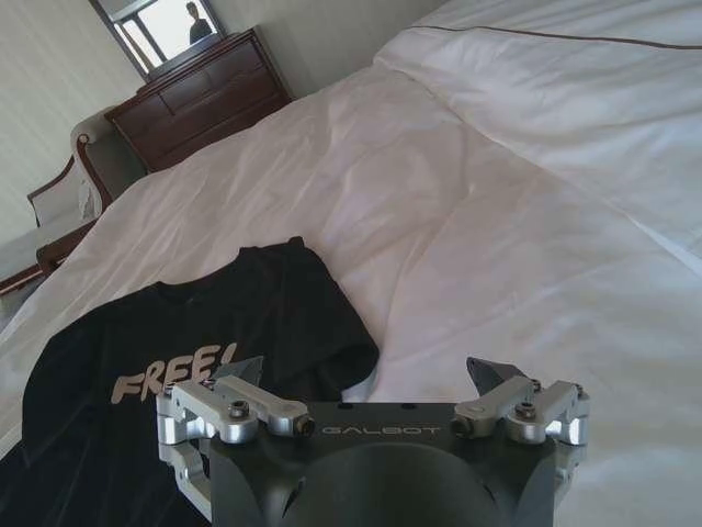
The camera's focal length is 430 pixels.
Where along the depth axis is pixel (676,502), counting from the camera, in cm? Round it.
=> 23
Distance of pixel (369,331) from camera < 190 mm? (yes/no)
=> No.
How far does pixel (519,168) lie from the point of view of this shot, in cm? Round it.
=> 54
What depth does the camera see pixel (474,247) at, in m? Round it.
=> 0.45
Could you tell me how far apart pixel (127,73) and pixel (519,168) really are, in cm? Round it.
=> 345
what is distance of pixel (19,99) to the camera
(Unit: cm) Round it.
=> 318
